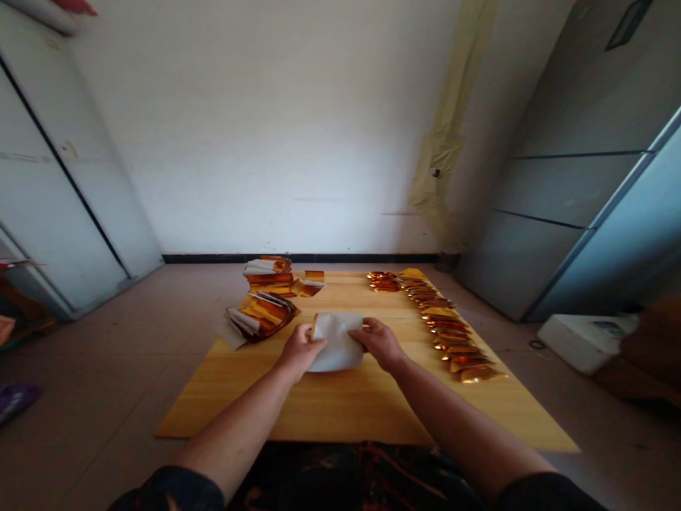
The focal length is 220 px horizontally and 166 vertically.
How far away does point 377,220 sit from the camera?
1844mm

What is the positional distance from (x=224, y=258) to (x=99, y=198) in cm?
94.6

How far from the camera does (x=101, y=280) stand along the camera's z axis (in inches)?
50.89

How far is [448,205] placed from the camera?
1.823 m

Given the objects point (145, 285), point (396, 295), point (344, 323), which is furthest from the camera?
point (145, 285)

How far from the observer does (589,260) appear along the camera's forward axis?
106.9cm

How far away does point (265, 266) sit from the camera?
2.230ft

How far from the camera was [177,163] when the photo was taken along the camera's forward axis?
1443 mm

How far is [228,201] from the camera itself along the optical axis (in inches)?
64.24

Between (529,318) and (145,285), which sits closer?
(529,318)

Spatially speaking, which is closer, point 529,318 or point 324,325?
point 324,325

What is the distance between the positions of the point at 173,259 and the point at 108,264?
0.545 metres

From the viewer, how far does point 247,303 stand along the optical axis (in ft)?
1.984

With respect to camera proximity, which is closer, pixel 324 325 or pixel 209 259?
pixel 324 325

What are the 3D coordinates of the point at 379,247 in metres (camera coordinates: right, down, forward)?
(0.334, -0.090, 1.982)

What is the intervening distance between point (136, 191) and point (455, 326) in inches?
85.13

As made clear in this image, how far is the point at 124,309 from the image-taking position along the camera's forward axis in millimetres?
1408

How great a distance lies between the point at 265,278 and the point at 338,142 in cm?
139.8

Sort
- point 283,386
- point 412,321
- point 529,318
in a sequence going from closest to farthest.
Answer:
1. point 283,386
2. point 412,321
3. point 529,318

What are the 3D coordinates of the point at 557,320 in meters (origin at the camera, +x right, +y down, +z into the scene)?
(1.051, 0.416, 1.182)

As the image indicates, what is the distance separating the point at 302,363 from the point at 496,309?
4.925ft

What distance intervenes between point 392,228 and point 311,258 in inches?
30.76

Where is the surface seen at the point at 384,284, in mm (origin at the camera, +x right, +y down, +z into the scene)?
(141, 127, 751)
